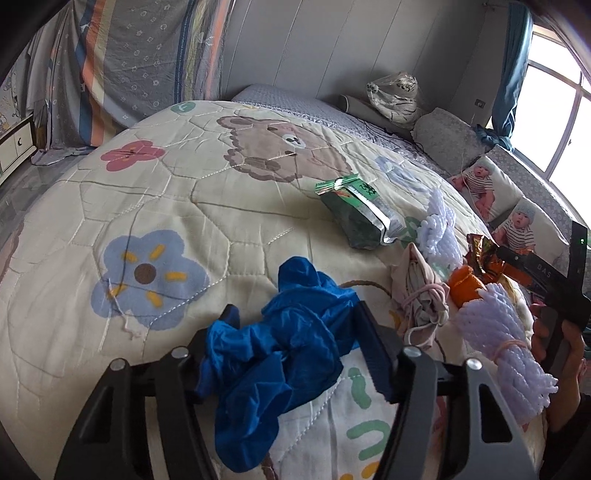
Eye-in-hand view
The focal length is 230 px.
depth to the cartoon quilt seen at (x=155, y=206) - 6.2 in
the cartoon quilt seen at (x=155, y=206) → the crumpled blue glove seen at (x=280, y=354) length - 6.0 in
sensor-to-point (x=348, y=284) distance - 6.4 in
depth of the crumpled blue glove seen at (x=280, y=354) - 3.4 in
